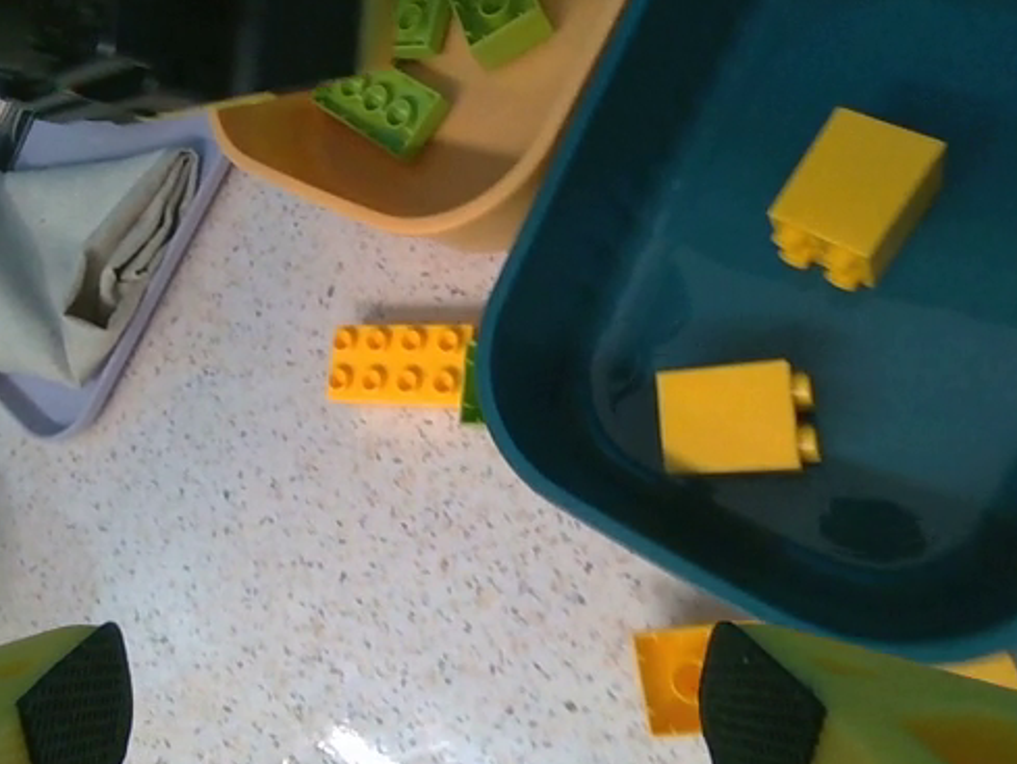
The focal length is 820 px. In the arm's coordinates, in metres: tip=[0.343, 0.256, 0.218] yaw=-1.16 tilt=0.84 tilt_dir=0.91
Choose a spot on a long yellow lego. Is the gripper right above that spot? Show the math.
Long yellow lego: at (670, 656)
Where the gripper would land: (703, 601)
Gap right in the image ~ -0.008 m
Gap up in the image ~ -0.016 m
Image right, in the arm's axes = (cos(yaw), sin(yaw)) = (cos(-1.16), sin(-1.16)) = (0.399, -0.917)
Image up, in the arm's axes = (-sin(yaw), cos(yaw)) = (0.917, 0.399)
Move = gap right * image right + gap up * image up = -0.008 * (0.399, -0.917) + (-0.016) * (0.917, 0.399) = (-0.018, 0.001) m
New position = tip + move = (0.343, 0.256) + (-0.018, 0.001) = (0.325, 0.257) m
Distance to move = sqrt((-0.018)**2 + 0.001**2) = 0.018 m
Lined up (within 0.02 m)? 0.018 < 0.02, so yes
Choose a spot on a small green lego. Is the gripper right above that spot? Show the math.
Small green lego: at (504, 19)
Where the gripper would land: (703, 601)
Gap right in the image ~ -0.049 m
Gap up in the image ~ 0.222 m
Image right, in the arm's axes = (cos(yaw), sin(yaw)) = (cos(-1.16), sin(-1.16)) = (0.399, -0.917)
Image up, in the arm's axes = (-sin(yaw), cos(yaw)) = (0.917, 0.399)
Move = gap right * image right + gap up * image up = -0.049 * (0.399, -0.917) + 0.222 * (0.917, 0.399) = (0.184, 0.134) m
New position = tip + move = (0.343, 0.256) + (0.184, 0.134) = (0.527, 0.390) m
Distance to move = sqrt(0.184**2 + 0.134**2) = 0.228 m
Lined up (within 0.02 m)? 0.228 >= 0.02, so no
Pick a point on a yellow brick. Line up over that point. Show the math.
Yellow brick: at (383, 365)
Where the gripper would land: (703, 601)
Gap right in the image ~ -0.109 m
Gap up in the image ~ 0.090 m
Image right, in the arm's axes = (cos(yaw), sin(yaw)) = (cos(-1.16), sin(-1.16)) = (0.399, -0.917)
Image up, in the arm's axes = (-sin(yaw), cos(yaw)) = (0.917, 0.399)
Move = gap right * image right + gap up * image up = -0.109 * (0.399, -0.917) + 0.090 * (0.917, 0.399) = (0.039, 0.136) m
New position = tip + move = (0.343, 0.256) + (0.039, 0.136) = (0.382, 0.392) m
Distance to move = sqrt(0.039**2 + 0.136**2) = 0.141 m
Lined up before the move (within 0.02 m)? 0.141 >= 0.02, so no
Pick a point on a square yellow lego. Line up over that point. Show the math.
Square yellow lego: at (859, 192)
Where the gripper would land: (703, 601)
Gap right in the image ~ 0.061 m
Gap up in the image ~ 0.116 m
Image right, in the arm's axes = (cos(yaw), sin(yaw)) = (cos(-1.16), sin(-1.16)) = (0.399, -0.917)
Image up, in the arm's axes = (-sin(yaw), cos(yaw)) = (0.917, 0.399)
Move = gap right * image right + gap up * image up = 0.061 * (0.399, -0.917) + 0.116 * (0.917, 0.399) = (0.131, -0.010) m
New position = tip + move = (0.343, 0.256) + (0.131, -0.010) = (0.474, 0.246) m
Distance to move = sqrt(0.131**2 + (-0.010)**2) = 0.131 m
Lined up before the move (within 0.02 m)? 0.131 >= 0.02, so no
